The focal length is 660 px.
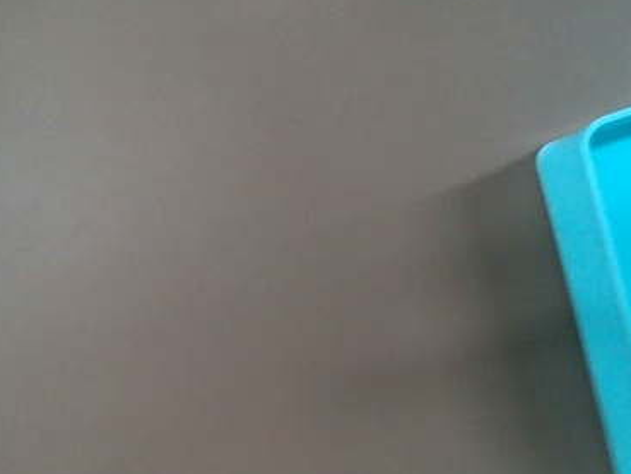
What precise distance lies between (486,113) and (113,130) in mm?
255

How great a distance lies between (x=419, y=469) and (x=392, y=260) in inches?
6.13

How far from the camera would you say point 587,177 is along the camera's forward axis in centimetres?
37.8

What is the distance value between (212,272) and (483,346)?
0.652 ft

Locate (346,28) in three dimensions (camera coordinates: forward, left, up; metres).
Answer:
(0.457, -0.020, 0.138)

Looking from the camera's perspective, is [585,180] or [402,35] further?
[402,35]

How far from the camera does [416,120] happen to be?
1.518 ft

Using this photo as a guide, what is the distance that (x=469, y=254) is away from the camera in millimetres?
470

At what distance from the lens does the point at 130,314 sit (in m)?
0.465

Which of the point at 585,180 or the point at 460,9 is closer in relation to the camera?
the point at 585,180

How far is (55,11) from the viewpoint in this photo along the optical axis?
450 mm

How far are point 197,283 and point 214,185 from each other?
7.0 cm

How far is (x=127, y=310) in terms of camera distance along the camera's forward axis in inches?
18.30

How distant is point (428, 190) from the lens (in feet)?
1.530

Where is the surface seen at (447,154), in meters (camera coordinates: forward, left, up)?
(0.465, -0.089, 0.055)

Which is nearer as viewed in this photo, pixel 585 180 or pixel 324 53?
pixel 585 180

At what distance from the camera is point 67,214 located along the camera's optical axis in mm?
459

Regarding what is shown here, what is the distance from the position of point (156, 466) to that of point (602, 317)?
0.324 m

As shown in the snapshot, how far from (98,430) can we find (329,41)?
1.055 ft

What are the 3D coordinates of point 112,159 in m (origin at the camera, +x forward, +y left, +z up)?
(0.458, 0.142, 0.053)

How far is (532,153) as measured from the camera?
467 mm
